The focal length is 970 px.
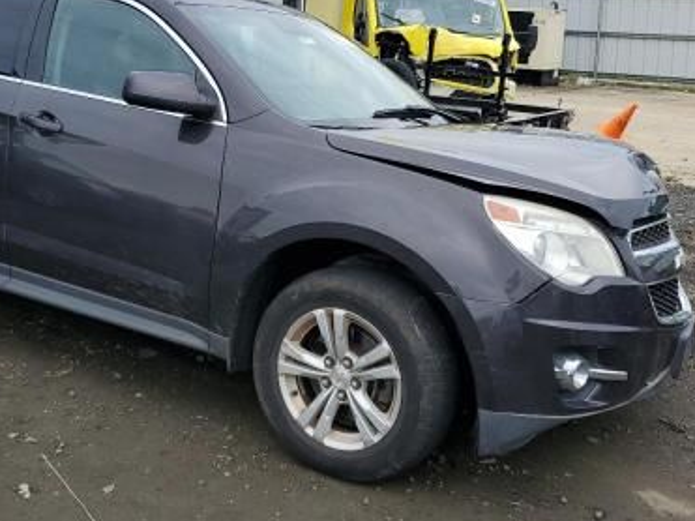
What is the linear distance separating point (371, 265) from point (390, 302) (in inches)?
7.8

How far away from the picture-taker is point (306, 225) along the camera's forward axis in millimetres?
3435

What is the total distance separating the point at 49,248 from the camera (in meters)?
4.06

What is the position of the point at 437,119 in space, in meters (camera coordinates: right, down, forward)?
(0.40, -0.64, 4.41)

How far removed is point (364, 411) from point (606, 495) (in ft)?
3.10

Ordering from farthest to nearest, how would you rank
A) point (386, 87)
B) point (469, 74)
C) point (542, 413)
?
point (469, 74) → point (386, 87) → point (542, 413)

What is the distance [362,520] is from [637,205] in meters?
1.46

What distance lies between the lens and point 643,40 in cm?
2520

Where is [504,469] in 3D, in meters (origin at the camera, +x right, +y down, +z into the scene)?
(0.59, 0.78, 3.74)

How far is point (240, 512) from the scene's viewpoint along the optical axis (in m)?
3.31

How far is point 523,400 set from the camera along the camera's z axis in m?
3.25

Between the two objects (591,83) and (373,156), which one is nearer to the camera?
(373,156)

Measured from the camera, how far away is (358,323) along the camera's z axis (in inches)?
135

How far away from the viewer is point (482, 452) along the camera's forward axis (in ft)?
10.9

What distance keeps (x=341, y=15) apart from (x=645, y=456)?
8930mm

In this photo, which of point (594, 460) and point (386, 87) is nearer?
point (594, 460)

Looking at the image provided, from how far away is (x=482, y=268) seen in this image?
321 cm

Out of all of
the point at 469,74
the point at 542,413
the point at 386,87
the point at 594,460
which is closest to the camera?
the point at 542,413

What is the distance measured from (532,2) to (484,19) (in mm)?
15662

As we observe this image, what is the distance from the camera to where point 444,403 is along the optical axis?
3.33 meters

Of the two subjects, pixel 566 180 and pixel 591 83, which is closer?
pixel 566 180

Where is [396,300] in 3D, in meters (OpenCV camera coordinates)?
(0.16, 0.14, 3.34)

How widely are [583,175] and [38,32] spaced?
242 cm
